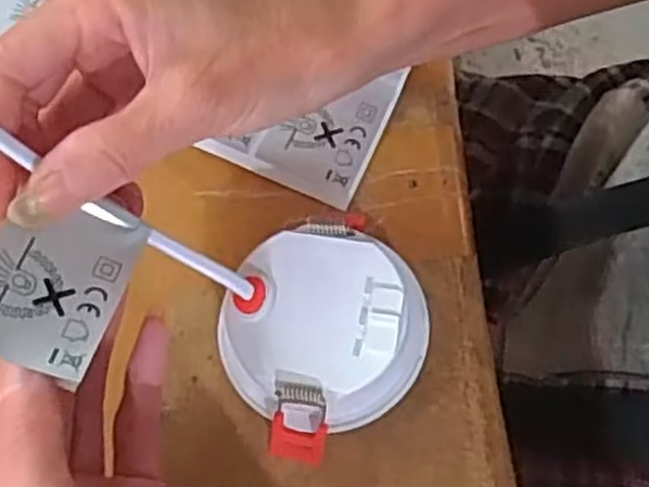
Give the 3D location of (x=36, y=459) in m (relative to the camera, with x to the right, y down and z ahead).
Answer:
(-0.070, 0.053, 0.198)

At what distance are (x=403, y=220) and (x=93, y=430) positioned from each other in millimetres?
137

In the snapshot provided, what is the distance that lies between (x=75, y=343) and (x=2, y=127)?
0.215 ft

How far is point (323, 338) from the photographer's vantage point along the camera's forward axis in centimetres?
26.7

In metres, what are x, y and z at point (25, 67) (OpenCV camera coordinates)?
(-0.086, -0.051, 0.229)

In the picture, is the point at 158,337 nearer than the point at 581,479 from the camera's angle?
Yes

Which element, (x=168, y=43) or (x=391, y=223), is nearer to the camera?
(x=168, y=43)

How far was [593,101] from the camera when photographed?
1.562 ft

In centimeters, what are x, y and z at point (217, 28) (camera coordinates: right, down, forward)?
(-3.1, -6.3, 23.4)

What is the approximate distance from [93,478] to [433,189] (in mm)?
164

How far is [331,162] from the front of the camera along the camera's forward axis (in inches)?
12.69

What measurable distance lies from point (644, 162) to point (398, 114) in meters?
0.15

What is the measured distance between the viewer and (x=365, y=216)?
0.32 metres

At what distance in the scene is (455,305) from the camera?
1.002 ft

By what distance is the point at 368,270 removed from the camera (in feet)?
0.90

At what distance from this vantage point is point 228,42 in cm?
23.4

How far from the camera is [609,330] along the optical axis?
0.36m

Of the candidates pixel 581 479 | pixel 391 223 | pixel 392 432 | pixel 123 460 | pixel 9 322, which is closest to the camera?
pixel 9 322

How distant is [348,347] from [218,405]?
0.184ft

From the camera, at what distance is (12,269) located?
0.745ft

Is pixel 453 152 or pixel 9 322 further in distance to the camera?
pixel 453 152

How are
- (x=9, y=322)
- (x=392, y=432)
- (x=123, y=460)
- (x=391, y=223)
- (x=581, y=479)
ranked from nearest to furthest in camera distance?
(x=9, y=322) → (x=123, y=460) → (x=392, y=432) → (x=391, y=223) → (x=581, y=479)

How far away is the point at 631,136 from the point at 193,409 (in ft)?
0.93
